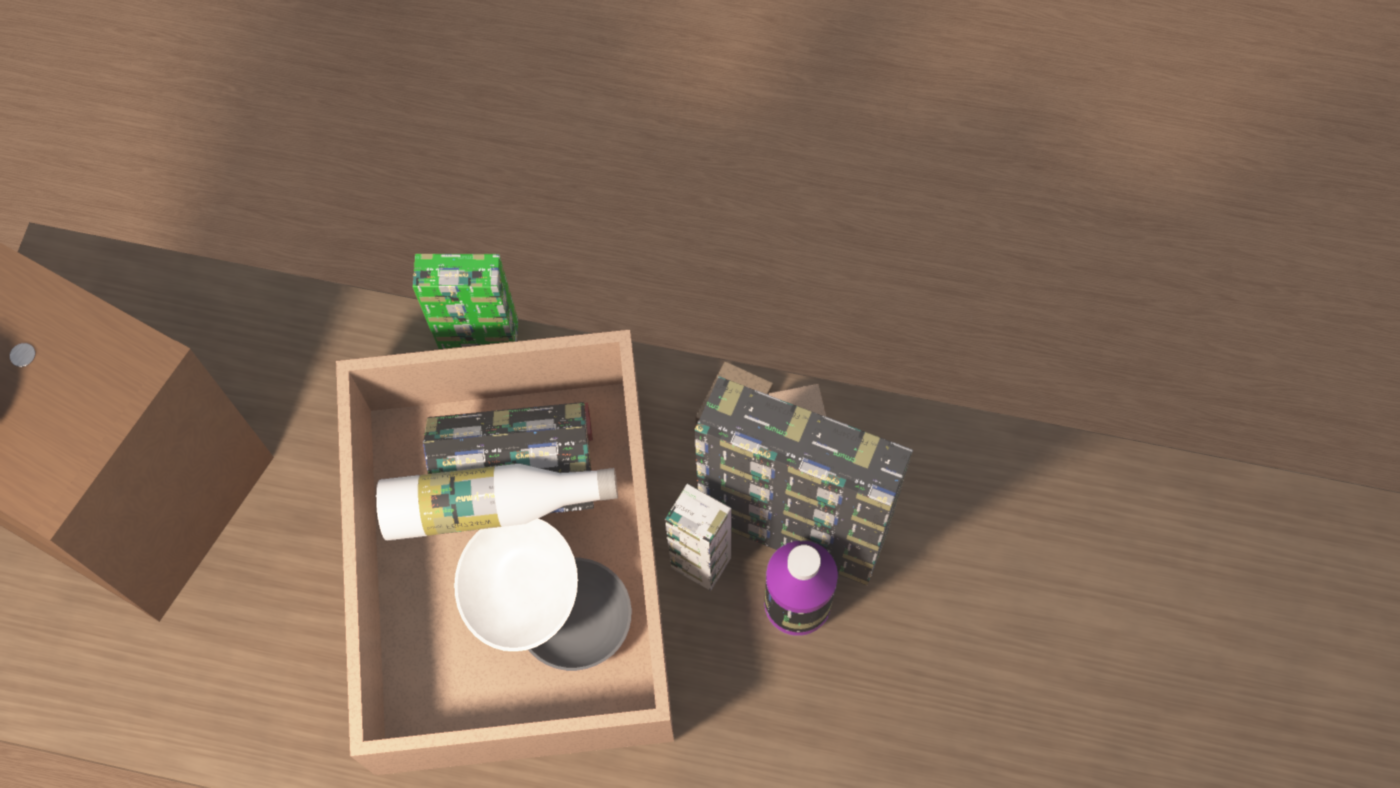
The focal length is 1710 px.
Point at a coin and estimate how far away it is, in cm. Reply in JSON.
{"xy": [22, 355], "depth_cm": 154.5}
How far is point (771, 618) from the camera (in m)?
1.743
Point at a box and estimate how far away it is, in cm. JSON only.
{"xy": [798, 476], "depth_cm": 153.8}
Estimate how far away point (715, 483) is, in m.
1.660
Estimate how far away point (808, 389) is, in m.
1.809
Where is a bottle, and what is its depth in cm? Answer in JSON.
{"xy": [483, 498], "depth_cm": 165.9}
